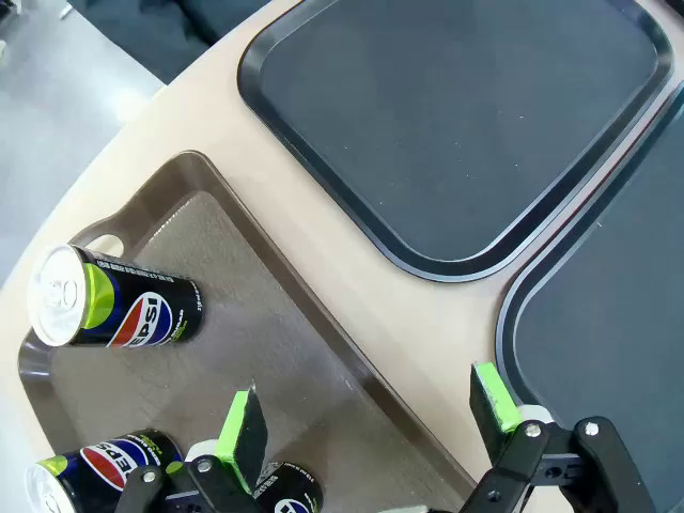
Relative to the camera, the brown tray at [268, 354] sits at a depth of 0.249 meters.
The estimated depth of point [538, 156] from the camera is 0.237 meters.
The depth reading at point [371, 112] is 0.258 meters.
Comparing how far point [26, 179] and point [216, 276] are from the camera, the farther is point [26, 179].
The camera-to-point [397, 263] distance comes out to 0.242 meters.
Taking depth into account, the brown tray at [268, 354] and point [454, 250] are 0.139 meters apart.
